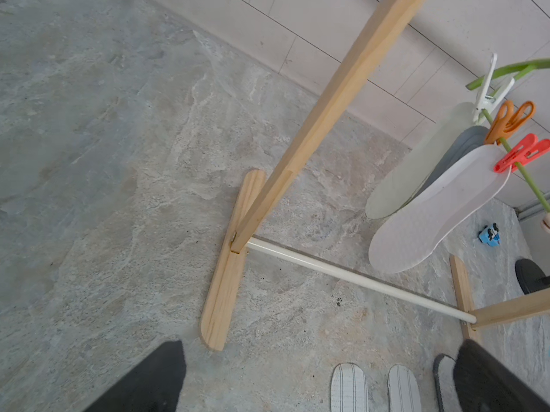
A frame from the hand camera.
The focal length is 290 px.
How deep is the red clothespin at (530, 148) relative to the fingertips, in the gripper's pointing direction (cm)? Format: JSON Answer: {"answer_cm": 18.7}
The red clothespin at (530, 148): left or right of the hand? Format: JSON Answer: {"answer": "right"}
